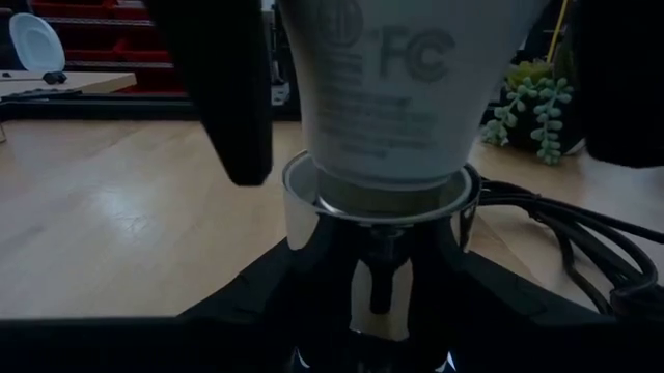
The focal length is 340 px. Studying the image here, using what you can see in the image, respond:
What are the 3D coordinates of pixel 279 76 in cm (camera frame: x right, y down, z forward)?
(-6.9, -14.2, 41.9)

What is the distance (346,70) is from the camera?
6.2 centimetres

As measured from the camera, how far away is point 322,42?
6.1 cm

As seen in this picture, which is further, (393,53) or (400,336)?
(400,336)

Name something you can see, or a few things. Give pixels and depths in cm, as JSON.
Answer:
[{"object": "socket", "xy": [379, 197], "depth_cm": 7.3}, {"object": "lightbulb", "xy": [389, 87], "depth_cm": 6.1}]

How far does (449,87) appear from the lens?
62 millimetres

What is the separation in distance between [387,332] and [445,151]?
0.148ft

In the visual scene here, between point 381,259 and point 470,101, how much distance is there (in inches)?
1.48

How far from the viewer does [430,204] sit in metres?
0.07

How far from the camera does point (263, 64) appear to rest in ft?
0.23

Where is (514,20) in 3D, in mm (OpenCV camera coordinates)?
(30, -28, 56)

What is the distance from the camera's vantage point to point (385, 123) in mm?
65

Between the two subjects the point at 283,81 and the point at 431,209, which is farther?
the point at 283,81

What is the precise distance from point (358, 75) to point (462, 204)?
0.124ft

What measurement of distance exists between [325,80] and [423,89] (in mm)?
19

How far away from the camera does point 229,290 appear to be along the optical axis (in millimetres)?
68

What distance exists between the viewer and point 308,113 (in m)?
0.07

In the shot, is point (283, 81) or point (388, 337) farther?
point (283, 81)
